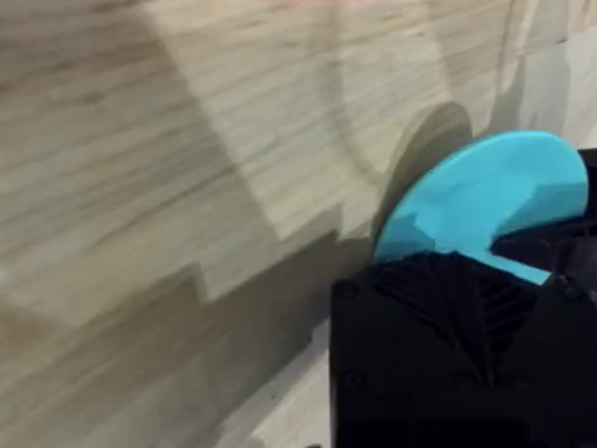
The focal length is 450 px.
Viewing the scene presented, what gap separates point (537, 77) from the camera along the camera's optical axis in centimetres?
29.3

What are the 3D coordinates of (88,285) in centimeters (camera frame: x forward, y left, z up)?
(9.5, 4.3, -1.3)

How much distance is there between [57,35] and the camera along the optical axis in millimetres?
76

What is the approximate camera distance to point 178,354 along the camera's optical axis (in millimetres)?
123

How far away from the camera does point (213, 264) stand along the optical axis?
121 mm

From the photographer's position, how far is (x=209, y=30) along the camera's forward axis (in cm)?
9.7

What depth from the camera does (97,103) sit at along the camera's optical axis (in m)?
0.08

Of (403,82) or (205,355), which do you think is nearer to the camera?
(205,355)

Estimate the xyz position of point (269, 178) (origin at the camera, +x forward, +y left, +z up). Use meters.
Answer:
(0.126, 0.008, 0.013)

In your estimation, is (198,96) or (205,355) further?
(205,355)

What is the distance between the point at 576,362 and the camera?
0.403 ft

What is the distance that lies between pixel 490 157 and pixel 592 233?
0.07m

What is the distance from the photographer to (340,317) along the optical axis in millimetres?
146

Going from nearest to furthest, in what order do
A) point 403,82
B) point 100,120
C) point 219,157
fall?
point 100,120, point 219,157, point 403,82

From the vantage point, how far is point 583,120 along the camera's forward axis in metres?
0.48

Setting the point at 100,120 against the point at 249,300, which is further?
the point at 249,300

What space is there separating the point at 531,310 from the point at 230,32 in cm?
12.3

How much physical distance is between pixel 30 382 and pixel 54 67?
0.06 meters

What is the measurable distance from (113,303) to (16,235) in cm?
2.7

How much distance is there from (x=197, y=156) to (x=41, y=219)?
35mm

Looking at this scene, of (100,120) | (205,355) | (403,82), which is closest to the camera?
(100,120)

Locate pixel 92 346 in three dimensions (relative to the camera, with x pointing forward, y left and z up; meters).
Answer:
(0.101, 0.045, -0.027)
